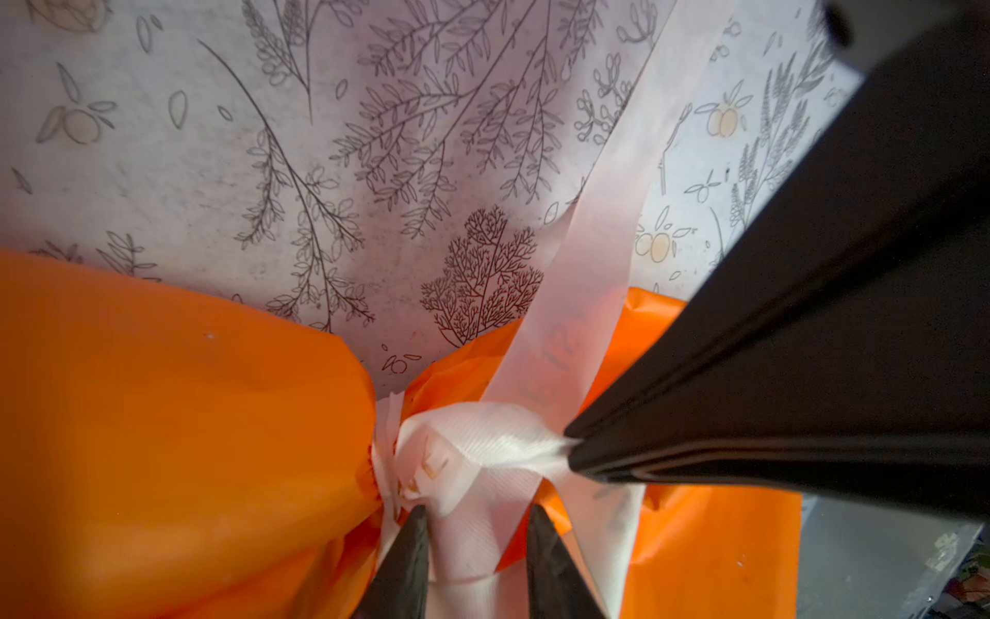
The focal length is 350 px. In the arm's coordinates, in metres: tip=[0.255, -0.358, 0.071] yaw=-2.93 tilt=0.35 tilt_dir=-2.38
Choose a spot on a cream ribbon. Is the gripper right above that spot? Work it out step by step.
Cream ribbon: at (472, 445)
Where the gripper would land: (476, 525)
Gap right in the picture: about -0.003 m
Gap up in the picture: about 0.026 m
Picture right, in the arm's axes = (cos(yaw), sin(yaw)) = (cos(-2.93), sin(-2.93)) = (-0.978, -0.210)
Picture up, in the arm's axes = (-sin(yaw), cos(yaw)) = (0.210, -0.978)
Move = gap right * picture right + gap up * picture up = -0.003 * (-0.978, -0.210) + 0.026 * (0.210, -0.978) = (0.008, -0.025) m
Target = tip + move = (0.255, -0.358) + (0.008, -0.025) = (0.263, -0.383) m
Length of the move = sqrt(0.008^2 + (-0.025)^2) = 0.026 m
Lined up (within 0.02 m)? 0.026 >= 0.02, so no
